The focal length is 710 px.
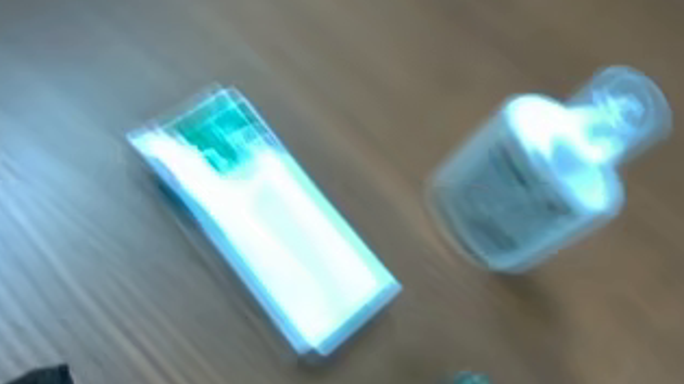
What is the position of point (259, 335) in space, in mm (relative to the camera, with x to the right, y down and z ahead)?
(-36, 64, 327)

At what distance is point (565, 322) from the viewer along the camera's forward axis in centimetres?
37.2

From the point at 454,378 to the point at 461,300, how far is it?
1.56 inches

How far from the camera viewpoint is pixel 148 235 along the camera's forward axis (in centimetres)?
33.1

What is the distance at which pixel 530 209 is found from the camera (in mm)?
313

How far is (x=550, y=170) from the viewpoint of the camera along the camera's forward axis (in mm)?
289

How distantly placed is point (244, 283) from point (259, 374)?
42mm

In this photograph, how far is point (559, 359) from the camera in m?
0.364

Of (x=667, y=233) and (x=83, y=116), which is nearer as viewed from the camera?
(x=83, y=116)

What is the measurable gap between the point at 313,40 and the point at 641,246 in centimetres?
22.8

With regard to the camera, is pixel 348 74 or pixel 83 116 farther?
pixel 348 74

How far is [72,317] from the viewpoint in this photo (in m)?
0.309

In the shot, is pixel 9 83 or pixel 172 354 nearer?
pixel 172 354

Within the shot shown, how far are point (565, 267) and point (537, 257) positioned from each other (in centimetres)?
1.8

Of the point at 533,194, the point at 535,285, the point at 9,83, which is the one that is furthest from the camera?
the point at 535,285

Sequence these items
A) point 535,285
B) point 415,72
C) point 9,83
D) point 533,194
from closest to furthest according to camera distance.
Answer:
point 533,194, point 9,83, point 535,285, point 415,72

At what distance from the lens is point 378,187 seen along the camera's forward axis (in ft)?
1.223

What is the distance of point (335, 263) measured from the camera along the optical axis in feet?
1.048

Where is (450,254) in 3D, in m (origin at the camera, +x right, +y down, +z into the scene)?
(0.058, 0.033, 0.369)

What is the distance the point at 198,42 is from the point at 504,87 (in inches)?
7.16

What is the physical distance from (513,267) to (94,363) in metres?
0.208

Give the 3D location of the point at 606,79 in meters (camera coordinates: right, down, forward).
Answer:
(0.178, -0.076, 0.454)

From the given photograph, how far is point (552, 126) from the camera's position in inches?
11.32
